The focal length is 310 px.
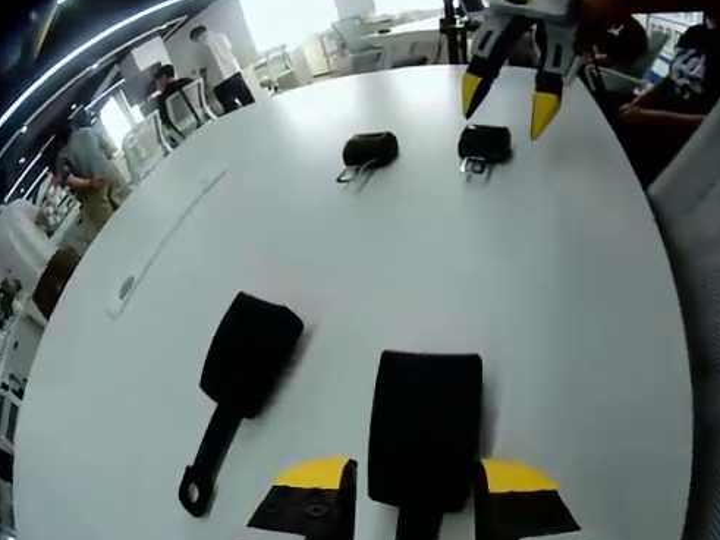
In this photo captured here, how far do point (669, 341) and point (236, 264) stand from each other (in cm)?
35.1

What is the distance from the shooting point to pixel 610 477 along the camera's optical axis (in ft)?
0.301

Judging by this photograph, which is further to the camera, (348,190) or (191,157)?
(191,157)

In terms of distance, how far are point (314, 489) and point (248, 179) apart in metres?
0.388

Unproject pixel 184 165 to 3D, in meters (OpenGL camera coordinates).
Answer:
(-0.387, 0.235, -0.573)

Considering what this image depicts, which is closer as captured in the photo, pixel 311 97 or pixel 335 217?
pixel 335 217

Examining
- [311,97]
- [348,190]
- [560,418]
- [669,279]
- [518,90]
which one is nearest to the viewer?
[560,418]

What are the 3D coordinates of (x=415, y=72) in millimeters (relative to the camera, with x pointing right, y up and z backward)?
(93, 405, -535)

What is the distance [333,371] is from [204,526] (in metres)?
0.146

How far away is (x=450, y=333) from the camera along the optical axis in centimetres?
17.4

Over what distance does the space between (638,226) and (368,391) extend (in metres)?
0.250

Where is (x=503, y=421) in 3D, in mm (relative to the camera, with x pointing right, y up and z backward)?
(72, -77, -133)

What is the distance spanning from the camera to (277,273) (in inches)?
9.86

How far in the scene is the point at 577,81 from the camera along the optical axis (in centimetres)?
40.3

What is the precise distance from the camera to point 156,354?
9.50 inches

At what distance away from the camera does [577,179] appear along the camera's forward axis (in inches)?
9.03

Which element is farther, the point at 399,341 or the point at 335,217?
the point at 335,217

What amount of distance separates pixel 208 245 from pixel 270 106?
18.92 inches

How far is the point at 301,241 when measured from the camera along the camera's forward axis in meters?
0.266

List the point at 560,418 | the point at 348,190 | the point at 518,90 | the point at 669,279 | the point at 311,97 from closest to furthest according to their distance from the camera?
the point at 560,418 → the point at 669,279 → the point at 348,190 → the point at 518,90 → the point at 311,97

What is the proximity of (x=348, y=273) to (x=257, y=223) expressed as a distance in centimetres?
13.8

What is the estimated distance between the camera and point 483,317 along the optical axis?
0.572 feet

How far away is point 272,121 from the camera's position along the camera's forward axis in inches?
21.24
